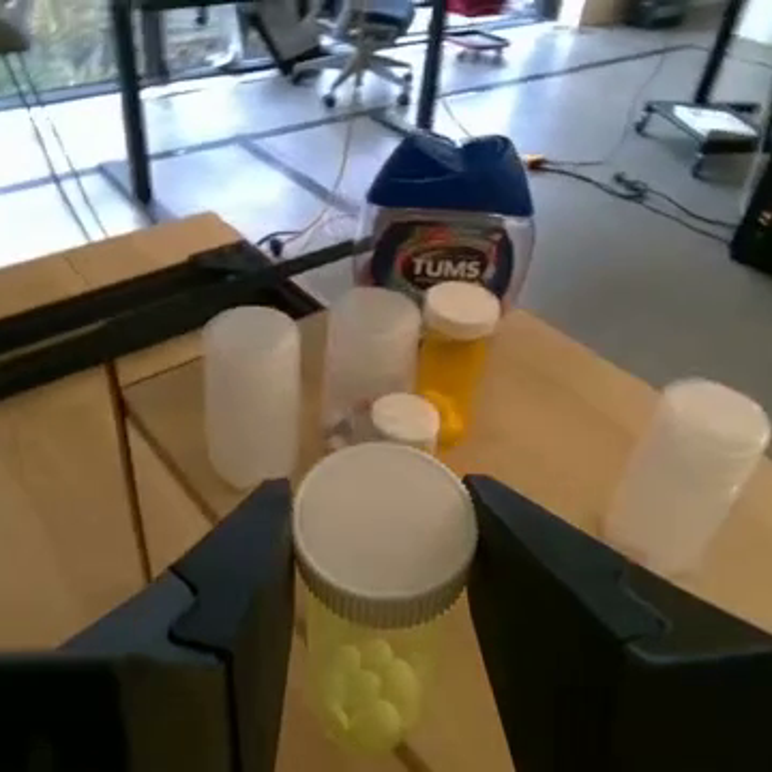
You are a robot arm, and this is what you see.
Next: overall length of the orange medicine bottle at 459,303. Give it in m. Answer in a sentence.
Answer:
Taking its longest dimension, the orange medicine bottle at 459,303 measures about 0.06 metres.
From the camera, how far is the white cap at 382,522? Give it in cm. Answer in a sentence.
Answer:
In camera coordinates, the white cap at 382,522 has a depth of 10 centimetres.
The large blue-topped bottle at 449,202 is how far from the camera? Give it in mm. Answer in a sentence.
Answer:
The range from the camera to the large blue-topped bottle at 449,202 is 281 millimetres.
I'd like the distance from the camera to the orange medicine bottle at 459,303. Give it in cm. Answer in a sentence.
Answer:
In this image, the depth of the orange medicine bottle at 459,303 is roughly 25 centimetres.
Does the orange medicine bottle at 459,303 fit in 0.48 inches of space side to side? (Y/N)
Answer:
N.
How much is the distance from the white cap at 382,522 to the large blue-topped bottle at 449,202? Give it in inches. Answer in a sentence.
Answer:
The straight-line distance between the white cap at 382,522 and the large blue-topped bottle at 449,202 is 8 inches.
